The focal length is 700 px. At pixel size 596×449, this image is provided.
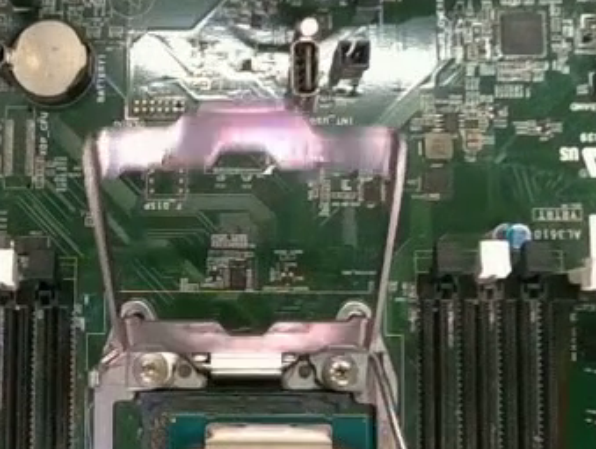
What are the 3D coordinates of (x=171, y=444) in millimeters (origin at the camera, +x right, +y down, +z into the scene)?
(-29, 50, 156)

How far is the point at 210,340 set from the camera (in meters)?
0.17

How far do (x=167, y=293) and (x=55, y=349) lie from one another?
0.104 ft

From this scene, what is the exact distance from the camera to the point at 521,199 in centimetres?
18.5

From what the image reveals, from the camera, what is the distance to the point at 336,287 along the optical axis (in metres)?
0.18

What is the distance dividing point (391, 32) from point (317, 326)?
3.12 inches

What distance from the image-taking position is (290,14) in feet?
0.61

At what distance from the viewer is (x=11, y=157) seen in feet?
0.58

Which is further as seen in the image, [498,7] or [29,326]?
[498,7]

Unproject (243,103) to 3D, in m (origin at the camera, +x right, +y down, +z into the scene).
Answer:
(-0.014, -0.031, 0.181)

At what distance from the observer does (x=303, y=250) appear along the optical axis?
0.587ft

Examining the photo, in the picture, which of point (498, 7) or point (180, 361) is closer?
point (180, 361)

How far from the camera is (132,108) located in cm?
17.9

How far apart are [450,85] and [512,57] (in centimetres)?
1.8

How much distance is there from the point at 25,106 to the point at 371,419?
0.12 metres

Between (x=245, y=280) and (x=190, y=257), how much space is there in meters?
0.01

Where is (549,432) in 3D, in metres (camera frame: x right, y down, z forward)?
(0.061, 0.051, 0.175)

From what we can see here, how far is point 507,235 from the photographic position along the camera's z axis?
186mm

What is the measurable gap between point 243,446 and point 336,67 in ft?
0.31

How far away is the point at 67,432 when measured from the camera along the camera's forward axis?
16.8cm
